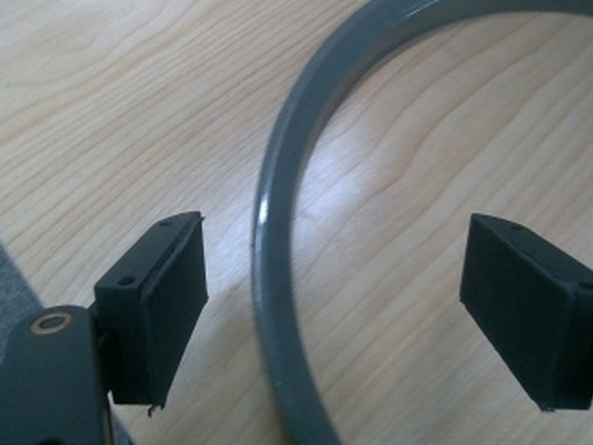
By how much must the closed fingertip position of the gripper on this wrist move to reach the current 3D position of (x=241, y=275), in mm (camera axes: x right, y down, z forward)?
(-29, 11, 25)

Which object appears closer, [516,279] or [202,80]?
[516,279]

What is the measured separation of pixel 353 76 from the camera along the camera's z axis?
0.157 m

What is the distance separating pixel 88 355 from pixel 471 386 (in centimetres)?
11.7

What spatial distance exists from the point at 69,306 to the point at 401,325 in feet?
0.330

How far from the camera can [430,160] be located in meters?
0.154

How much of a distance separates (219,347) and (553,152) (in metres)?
0.146

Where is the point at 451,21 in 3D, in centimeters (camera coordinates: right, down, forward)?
(6.7, -8.8, 17.4)

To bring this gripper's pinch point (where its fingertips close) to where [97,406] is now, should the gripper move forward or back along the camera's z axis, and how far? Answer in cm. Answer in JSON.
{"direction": "back", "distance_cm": 6.2}

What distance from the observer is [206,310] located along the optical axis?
0.135m

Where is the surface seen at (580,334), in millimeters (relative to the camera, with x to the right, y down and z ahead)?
(49, 19, 68)

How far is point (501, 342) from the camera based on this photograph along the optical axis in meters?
0.086

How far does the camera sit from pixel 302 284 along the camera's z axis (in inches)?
5.43

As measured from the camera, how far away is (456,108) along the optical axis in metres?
0.162

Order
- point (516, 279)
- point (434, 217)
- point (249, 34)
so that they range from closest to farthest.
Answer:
point (516, 279) < point (434, 217) < point (249, 34)

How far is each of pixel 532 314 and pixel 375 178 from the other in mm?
84

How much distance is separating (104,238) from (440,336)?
4.73 inches

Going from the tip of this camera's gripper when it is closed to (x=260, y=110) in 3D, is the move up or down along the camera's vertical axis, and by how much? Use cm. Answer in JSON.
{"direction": "up", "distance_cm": 5.2}

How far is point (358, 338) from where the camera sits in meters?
0.133

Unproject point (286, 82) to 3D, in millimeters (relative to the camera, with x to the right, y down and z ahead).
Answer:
(-4, -57, 163)

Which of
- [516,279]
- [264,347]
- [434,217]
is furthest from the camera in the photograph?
[434,217]

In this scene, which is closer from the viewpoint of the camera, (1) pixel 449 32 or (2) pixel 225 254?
(2) pixel 225 254

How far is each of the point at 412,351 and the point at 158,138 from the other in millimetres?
120

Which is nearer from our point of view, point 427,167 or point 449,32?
point 427,167

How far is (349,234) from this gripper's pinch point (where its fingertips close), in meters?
0.032

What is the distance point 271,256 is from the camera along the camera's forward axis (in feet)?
0.429

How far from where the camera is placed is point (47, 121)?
154 mm
